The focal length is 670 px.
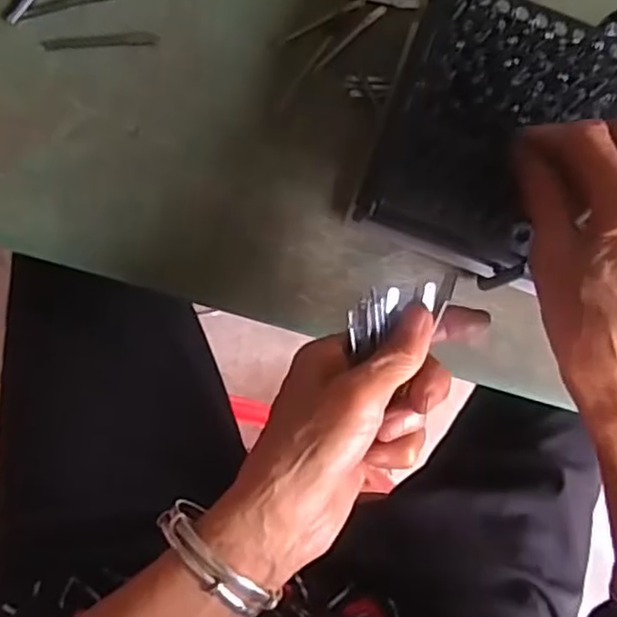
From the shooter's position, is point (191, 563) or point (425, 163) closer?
point (191, 563)

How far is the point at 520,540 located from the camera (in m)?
0.479

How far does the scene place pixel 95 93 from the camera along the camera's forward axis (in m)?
0.412

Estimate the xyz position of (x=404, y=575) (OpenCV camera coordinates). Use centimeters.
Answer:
(6.6, 18.4, 46.5)

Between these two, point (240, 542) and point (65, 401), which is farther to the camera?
point (65, 401)

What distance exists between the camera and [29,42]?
40.6 cm

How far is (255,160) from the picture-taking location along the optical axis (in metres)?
0.421

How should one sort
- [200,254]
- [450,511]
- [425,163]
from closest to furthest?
[425,163], [200,254], [450,511]

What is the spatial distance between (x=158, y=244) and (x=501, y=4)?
0.791 ft

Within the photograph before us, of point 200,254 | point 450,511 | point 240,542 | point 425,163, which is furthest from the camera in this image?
point 450,511

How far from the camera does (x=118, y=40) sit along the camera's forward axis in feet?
1.360

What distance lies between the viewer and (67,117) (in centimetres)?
40.7

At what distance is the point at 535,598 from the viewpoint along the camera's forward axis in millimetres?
464

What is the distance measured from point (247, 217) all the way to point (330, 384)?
15.8cm

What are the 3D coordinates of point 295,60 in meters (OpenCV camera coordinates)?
(-0.008, -0.157, 0.426)

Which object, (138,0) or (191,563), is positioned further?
(138,0)

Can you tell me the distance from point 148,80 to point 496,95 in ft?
0.688

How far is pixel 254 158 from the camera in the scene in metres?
0.422

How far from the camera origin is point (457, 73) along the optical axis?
0.360 m

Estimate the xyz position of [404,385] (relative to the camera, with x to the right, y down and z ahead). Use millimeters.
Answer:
(46, 37, 324)

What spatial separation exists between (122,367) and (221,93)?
188mm

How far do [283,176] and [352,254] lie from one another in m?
0.066

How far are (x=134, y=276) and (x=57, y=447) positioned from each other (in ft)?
0.419
